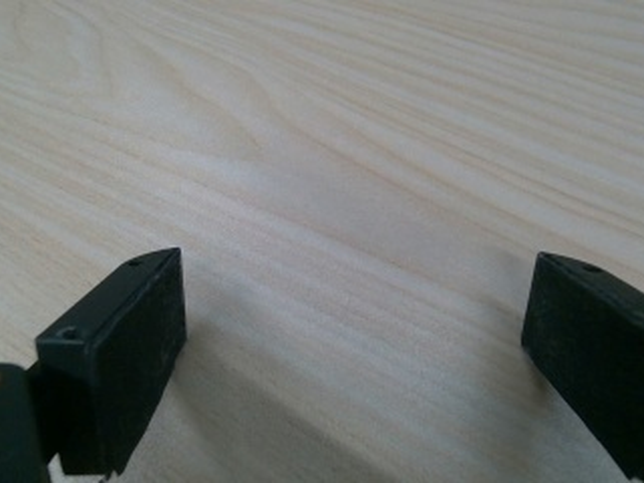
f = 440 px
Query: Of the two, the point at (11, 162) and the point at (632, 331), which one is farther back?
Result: The point at (11, 162).
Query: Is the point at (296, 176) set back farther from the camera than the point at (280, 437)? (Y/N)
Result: Y.
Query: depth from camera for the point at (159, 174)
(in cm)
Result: Around 12.5 cm.
